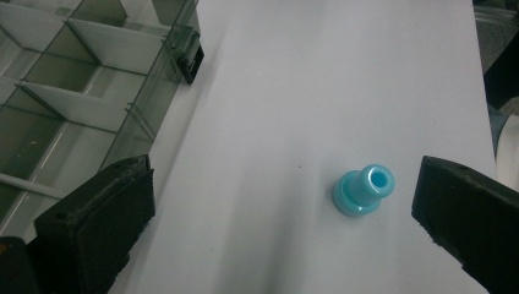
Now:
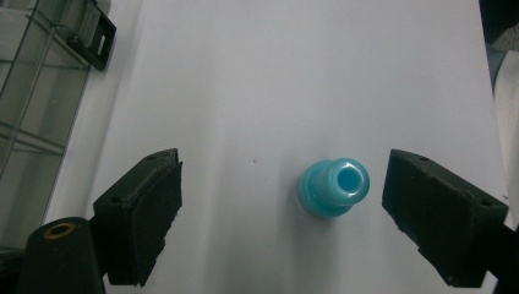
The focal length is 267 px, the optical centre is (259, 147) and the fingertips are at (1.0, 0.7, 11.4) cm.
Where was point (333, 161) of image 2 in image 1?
[367, 165]
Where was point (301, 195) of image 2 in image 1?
[336, 196]
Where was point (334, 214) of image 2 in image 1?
[364, 213]
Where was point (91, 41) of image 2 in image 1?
[190, 61]
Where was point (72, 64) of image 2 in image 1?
[171, 78]
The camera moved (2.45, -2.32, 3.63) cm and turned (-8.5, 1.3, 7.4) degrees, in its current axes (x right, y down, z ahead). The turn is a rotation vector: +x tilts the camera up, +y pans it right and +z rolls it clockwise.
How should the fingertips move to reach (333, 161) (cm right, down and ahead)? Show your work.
Same point in image 1: (367, 165)
Lens distortion: small
Without the rotation = (367, 165) rotated by (8.5, -1.3, -7.4) degrees = (359, 112)
Parallax in y = 112 - 161 = -49 px
Pixels from centre = 112 - 147 = -35 px
Depth = (focal length * move down - pixels from centre * move ahead) / parallax = (267 * (-2.32) - (-35) * 3.63) / (-49) = (-619.44 - (-127.05)) / (-49) = -492.39 / (-49) = 10.0 cm
Right of the camera = (x - centre x) * depth / focal length = (333 - 259) * 10.0 / 267 = 2.8 cm
Down from the camera = (y - centre y) * depth / focal length = (161 - 147) * 10.0 / 267 = 0.5 cm
From the fingertips = (right, down, depth) - fingertips = (2.8, 0.5, 10.0) - (1.0, 0.7, 11.4) = (1.8, -0.2, -1.4) cm
Is that point where the fingertips would close? yes
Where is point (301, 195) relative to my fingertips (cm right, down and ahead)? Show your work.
Same point in image 1: (336, 196)
Lens distortion: small
Without the rotation = (336, 196) rotated by (8.5, -1.3, -7.4) degrees = (332, 146)
Parallax in y = 146 - 195 = -49 px
Pixels from centre = 146 - 147 = -1 px
Depth = (focal length * move down - pixels from centre * move ahead) / parallax = (267 * (-2.32) - (-1) * 3.63) / (-49) = (-619.44 - (-3.63)) / (-49) = -615.81 / (-49) = 12.6 cm
Right of the camera = (x - centre x) * depth / focal length = (301 - 259) * 12.6 / 267 = 2.0 cm
Down from the camera = (y - centre y) * depth / focal length = (195 - 147) * 12.6 / 267 = 2.3 cm
From the fingertips = (right, down, depth) - fingertips = (2.0, 2.3, 12.6) - (1.0, 0.7, 11.4) = (1.0, 1.6, 1.2) cm
Is that point where the fingertips would close? no
